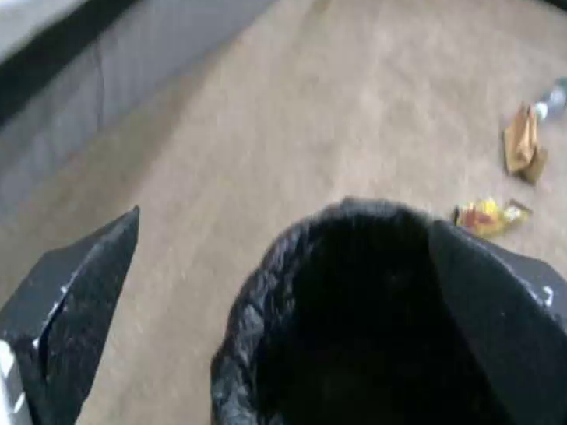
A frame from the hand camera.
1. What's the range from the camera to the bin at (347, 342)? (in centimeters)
Estimated at 41.3 centimeters.
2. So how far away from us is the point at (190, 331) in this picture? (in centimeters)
Approximately 52.3 centimeters.
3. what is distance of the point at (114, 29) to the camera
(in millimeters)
586 millimeters or so.
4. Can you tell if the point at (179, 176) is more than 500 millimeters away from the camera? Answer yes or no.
Yes.
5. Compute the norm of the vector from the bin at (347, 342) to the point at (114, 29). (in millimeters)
roughly 494 millimeters
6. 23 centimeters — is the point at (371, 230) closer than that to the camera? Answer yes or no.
No.
